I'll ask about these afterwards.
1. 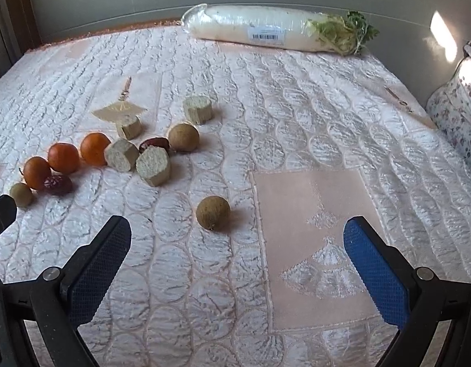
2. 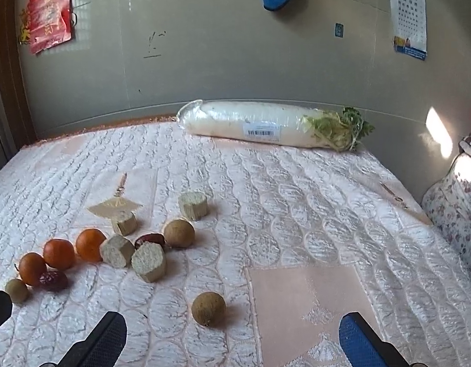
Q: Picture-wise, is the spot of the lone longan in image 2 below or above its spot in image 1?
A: Below.
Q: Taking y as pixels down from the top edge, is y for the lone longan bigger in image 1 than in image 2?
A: No.
